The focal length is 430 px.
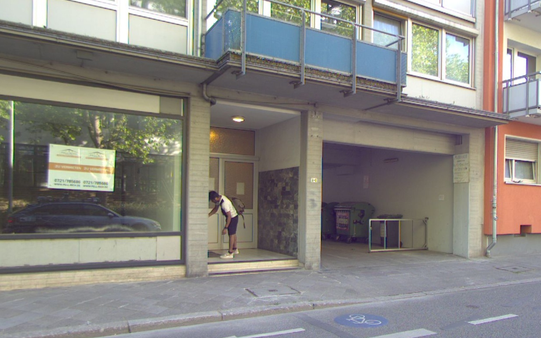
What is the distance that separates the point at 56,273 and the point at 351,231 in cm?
999

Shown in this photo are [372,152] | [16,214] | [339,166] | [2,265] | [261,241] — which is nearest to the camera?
[2,265]

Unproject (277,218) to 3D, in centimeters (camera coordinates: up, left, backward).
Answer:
(-116, -18, -1035)

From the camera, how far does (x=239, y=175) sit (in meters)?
11.5

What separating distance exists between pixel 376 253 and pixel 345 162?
20.3 ft

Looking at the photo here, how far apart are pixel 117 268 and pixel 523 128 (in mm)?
11814

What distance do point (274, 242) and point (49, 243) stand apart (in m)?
4.83

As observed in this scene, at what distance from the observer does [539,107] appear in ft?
37.0

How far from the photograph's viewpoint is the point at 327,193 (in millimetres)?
18304

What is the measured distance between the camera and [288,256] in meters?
9.50

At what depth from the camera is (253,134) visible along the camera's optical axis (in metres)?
11.7

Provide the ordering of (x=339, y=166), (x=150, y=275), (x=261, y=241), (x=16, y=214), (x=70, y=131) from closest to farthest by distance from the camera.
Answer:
(x=150, y=275) < (x=261, y=241) < (x=70, y=131) < (x=339, y=166) < (x=16, y=214)

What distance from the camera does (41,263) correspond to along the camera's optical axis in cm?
729

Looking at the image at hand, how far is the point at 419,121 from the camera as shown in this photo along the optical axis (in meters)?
11.0

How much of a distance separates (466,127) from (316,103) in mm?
4930

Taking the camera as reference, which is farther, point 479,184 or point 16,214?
point 16,214

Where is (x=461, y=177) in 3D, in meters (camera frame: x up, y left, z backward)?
(-0.24, -5.41, -11.85)

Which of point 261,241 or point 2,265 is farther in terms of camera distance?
point 261,241

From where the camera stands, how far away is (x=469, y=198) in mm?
11755

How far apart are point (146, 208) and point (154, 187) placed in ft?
4.77

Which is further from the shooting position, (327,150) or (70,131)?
(327,150)

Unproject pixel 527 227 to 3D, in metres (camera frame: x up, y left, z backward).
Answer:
(-1.71, -7.90, -12.65)

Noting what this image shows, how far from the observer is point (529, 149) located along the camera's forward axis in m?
13.2
